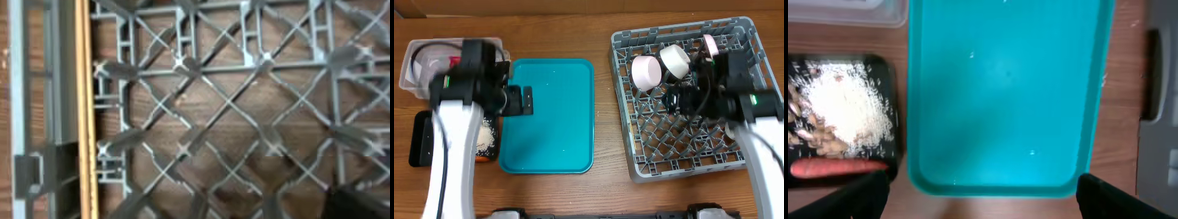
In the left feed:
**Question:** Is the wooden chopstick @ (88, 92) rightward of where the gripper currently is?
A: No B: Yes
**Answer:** A

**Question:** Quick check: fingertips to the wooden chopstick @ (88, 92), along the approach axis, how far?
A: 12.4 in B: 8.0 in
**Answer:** B

